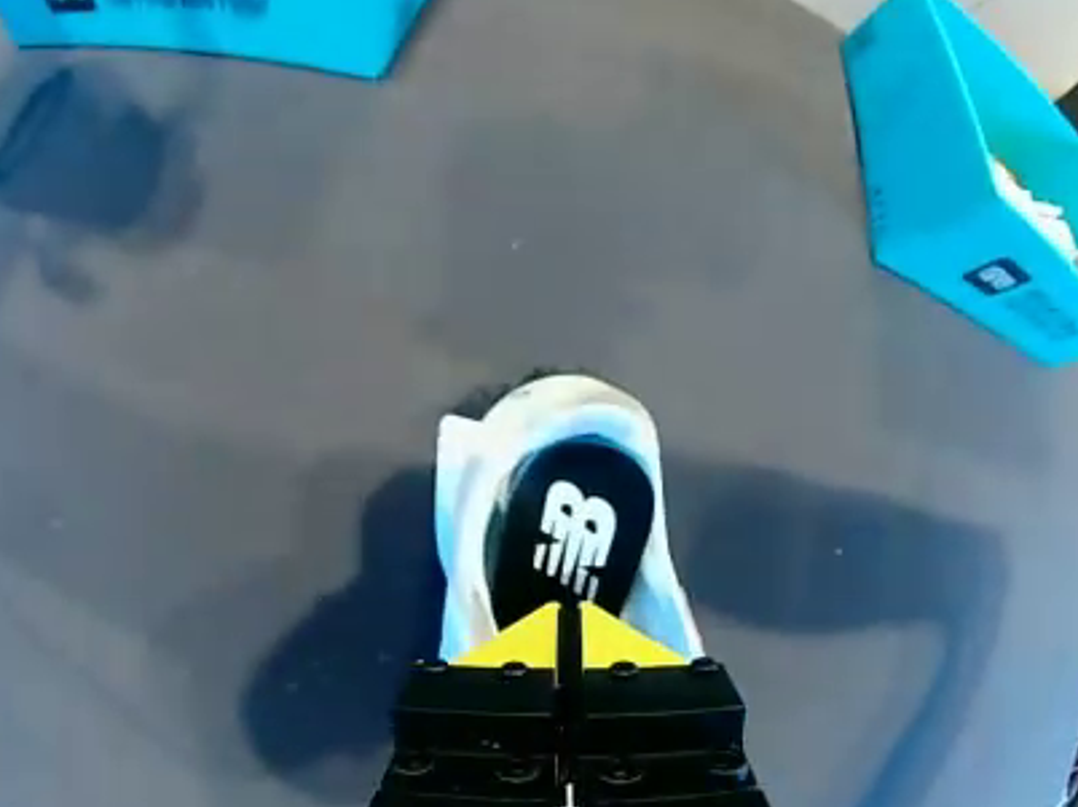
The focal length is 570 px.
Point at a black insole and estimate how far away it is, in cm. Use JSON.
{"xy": [577, 505], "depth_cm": 21.5}
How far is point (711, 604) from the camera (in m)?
0.322
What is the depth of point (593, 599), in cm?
23.0
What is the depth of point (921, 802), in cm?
35.5
